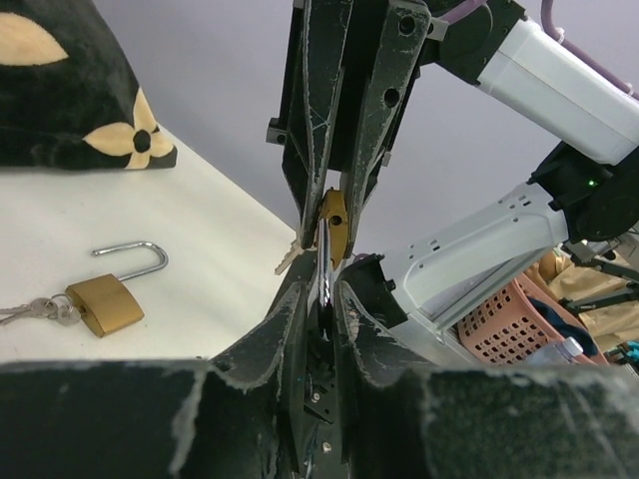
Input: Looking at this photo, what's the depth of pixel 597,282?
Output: 123.6 cm
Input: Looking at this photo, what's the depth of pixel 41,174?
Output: 43.2 cm
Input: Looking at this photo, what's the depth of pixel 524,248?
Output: 40.8 cm
